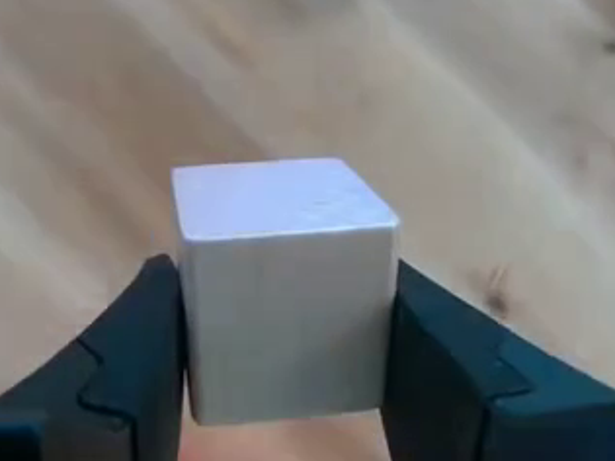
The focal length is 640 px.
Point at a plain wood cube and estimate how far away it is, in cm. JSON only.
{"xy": [286, 221], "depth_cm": 8.4}
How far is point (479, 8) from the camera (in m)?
0.19
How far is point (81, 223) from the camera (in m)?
0.19
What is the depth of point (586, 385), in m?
0.06
